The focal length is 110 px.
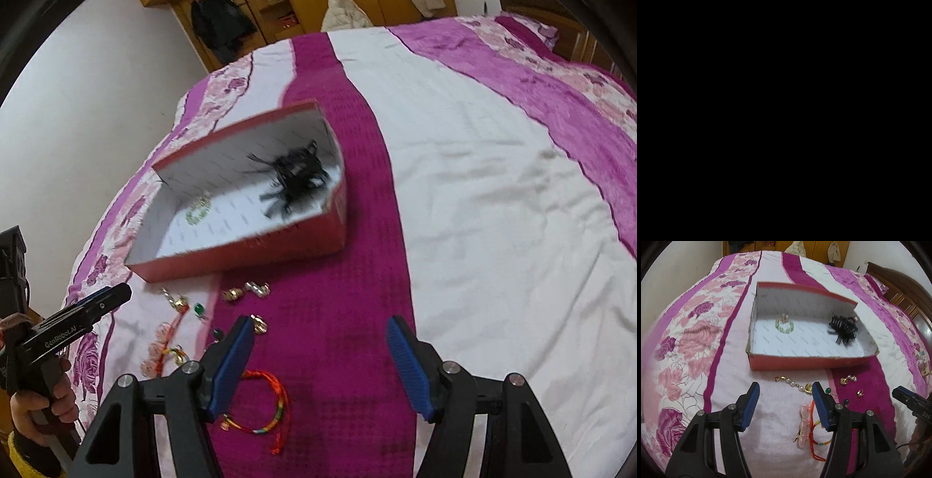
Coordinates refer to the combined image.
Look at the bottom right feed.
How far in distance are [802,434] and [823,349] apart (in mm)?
166

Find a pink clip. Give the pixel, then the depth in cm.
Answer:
(804, 425), 13.2 cm

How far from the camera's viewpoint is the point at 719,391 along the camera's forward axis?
146 millimetres

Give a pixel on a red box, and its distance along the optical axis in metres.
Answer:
[804, 361], 0.157 metres

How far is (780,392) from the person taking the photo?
0.161 meters

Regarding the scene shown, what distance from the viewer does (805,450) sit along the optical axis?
0.114 m

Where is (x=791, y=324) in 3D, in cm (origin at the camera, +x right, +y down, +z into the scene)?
(1.6, -7.4, 24.9)

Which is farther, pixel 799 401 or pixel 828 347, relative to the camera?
pixel 828 347

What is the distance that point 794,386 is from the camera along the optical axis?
0.556 ft

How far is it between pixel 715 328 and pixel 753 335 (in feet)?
0.325

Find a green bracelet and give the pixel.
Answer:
(784, 326)

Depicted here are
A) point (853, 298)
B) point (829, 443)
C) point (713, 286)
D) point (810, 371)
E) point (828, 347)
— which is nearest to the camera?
point (829, 443)

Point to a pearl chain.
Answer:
(795, 385)

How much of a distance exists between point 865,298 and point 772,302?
78.1 cm

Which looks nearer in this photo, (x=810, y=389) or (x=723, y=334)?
(x=810, y=389)

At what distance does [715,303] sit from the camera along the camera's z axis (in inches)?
10.23

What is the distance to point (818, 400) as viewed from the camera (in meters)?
0.084

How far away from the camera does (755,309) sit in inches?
8.64

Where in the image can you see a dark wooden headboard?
[904,288]

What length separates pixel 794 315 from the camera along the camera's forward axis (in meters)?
0.276

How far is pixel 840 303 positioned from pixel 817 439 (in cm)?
30.4

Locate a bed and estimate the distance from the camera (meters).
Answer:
(779,423), 0.135 meters

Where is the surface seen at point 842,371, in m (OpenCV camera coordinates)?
(0.116, 0.028, 0.199)
